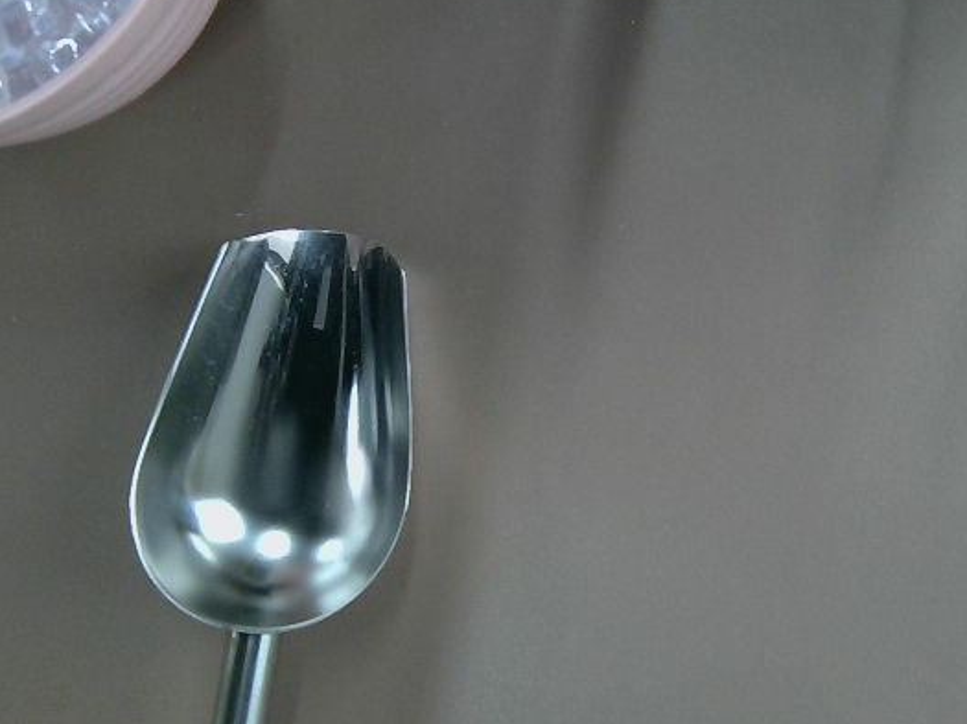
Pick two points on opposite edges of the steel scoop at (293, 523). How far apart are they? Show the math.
Physical size ≈ 9.5 cm
Endpoints: (137, 463), (387, 559)
Size in the image = √((387 - 137)² + (559 - 463)²) = 268 px
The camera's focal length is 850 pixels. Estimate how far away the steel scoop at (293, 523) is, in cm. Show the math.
Depth = focal length × physical size / size in the image = 850 × 9.5 / 268 = 30.1 cm
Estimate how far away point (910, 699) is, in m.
0.337
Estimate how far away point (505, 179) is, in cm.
33.3
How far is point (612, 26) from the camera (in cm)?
33.1
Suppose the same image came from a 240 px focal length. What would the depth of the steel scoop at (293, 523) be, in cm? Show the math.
Depth = focal length × physical size / size in the image = 240 × 9.5 / 268 = 8.5 cm
